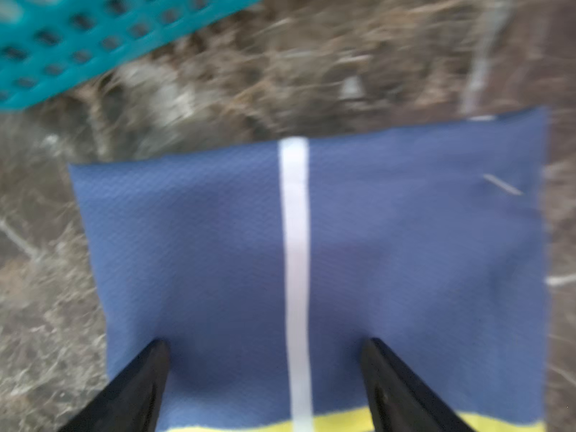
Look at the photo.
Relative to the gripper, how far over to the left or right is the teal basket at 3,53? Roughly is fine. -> Maybe 3 in left.
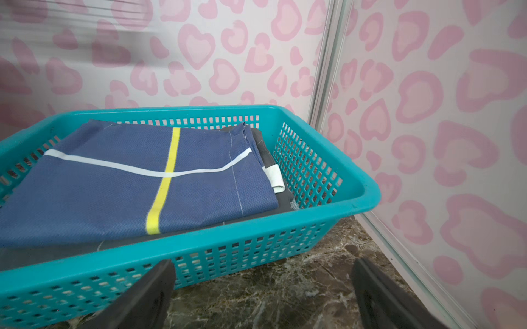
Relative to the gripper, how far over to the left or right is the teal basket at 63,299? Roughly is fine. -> Maybe 6 in left.
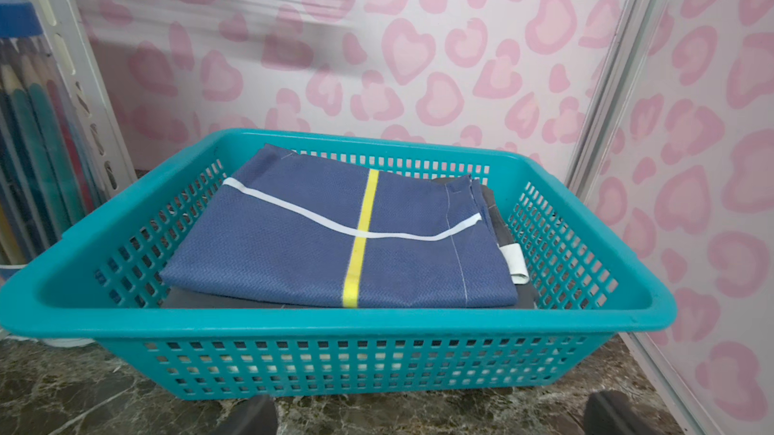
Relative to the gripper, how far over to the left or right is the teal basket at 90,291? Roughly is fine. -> Maybe 7 in left.
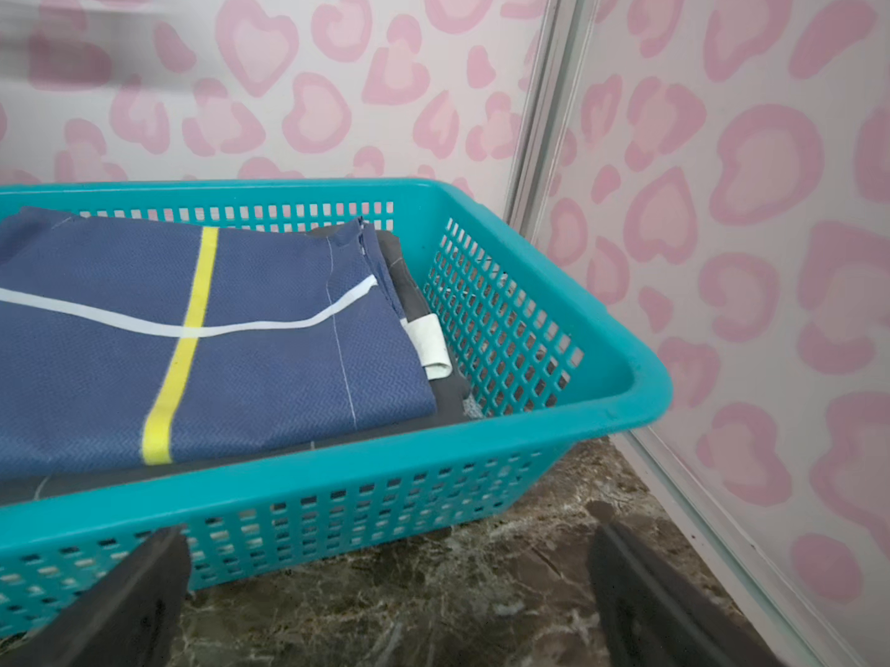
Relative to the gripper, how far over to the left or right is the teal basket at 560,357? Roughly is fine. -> Maybe 3 in right.
